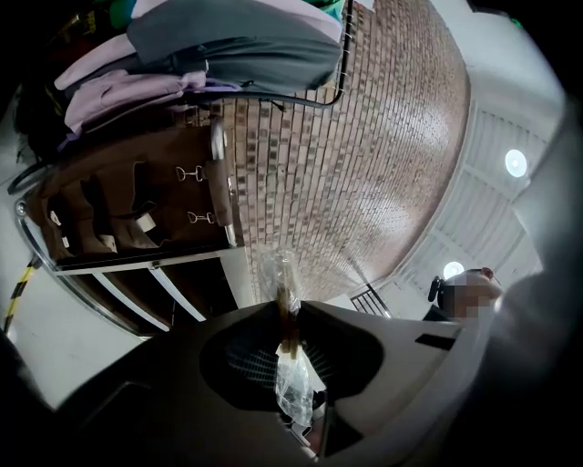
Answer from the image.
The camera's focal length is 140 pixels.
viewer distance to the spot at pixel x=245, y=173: 2.3 feet
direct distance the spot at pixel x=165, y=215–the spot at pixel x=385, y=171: 5.0 feet
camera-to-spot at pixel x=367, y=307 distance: 9.8 feet
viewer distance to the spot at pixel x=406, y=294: 10.5 feet
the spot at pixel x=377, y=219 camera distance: 4.8 feet
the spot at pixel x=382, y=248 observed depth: 6.7 feet
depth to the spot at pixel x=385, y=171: 3.5 feet
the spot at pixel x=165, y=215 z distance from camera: 0.8 feet
